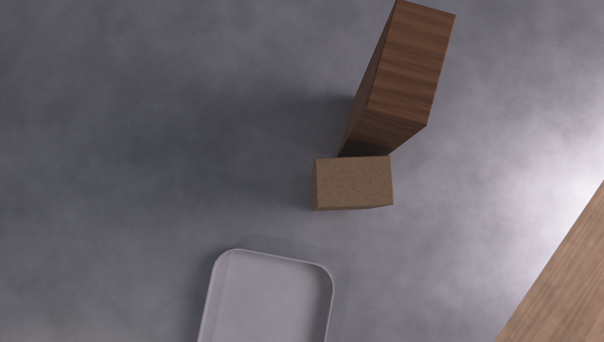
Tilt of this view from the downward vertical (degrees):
7 degrees
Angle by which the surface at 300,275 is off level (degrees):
0 degrees
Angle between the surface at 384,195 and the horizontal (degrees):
0 degrees
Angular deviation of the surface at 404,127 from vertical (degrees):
0 degrees
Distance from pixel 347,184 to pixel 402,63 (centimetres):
10 cm
